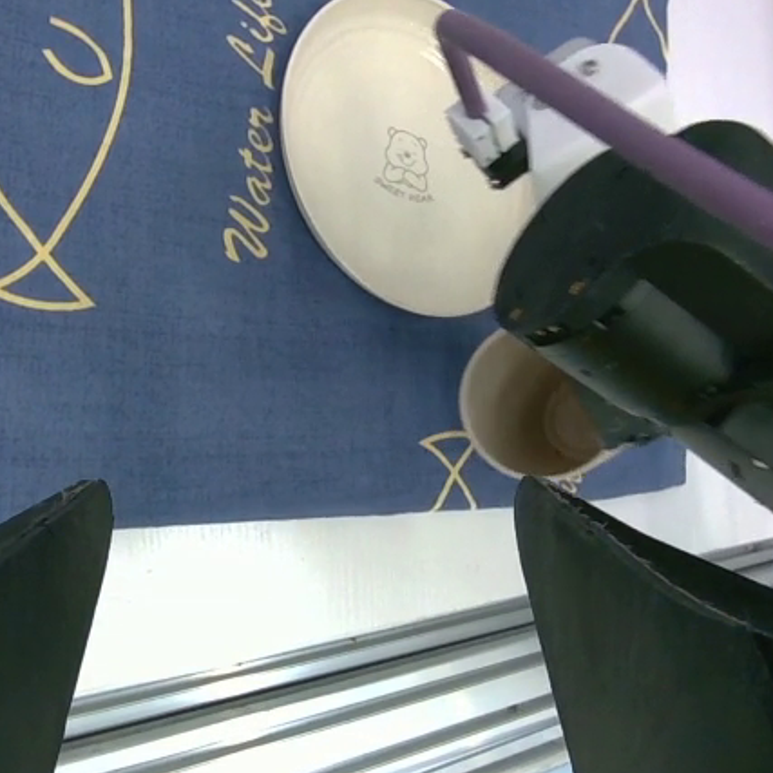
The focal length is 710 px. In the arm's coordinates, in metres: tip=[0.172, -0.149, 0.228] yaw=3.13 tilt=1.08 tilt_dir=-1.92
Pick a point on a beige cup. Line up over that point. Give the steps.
Beige cup: at (527, 424)
Where the gripper would land: (80, 490)
Gap right in the image ~ 0.223 m
Gap up in the image ~ 0.035 m
Image right, in the arm's axes = (cos(yaw), sin(yaw)) = (cos(3.13), sin(3.13)) = (-1.000, 0.012)
Image up, in the arm's axes = (-sin(yaw), cos(yaw)) = (-0.012, -1.000)
Move = gap right * image right + gap up * image up = 0.223 * (-1.000, 0.012) + 0.035 * (-0.012, -1.000) = (-0.223, -0.032) m
New position = tip + move = (0.172, -0.149) + (-0.223, -0.032) = (-0.051, -0.181) m
Length of the move = sqrt((-0.223)**2 + (-0.032)**2) = 0.225 m
Lined up before moving (within 0.02 m)? 0.225 >= 0.02, so no
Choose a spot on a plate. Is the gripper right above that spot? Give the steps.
Plate: at (402, 214)
Where the gripper would land: (80, 490)
Gap right in the image ~ 0.184 m
Gap up in the image ~ 0.165 m
Image right, in the arm's axes = (cos(yaw), sin(yaw)) = (cos(3.13), sin(3.13)) = (-1.000, 0.012)
Image up, in the arm's axes = (-sin(yaw), cos(yaw)) = (-0.012, -1.000)
Move = gap right * image right + gap up * image up = 0.184 * (-1.000, 0.012) + 0.165 * (-0.012, -1.000) = (-0.186, -0.163) m
New position = tip + move = (0.172, -0.149) + (-0.186, -0.163) = (-0.014, -0.312) m
Length of the move = sqrt((-0.186)**2 + (-0.163)**2) = 0.247 m
Lined up (within 0.02 m)? 0.247 >= 0.02, so no
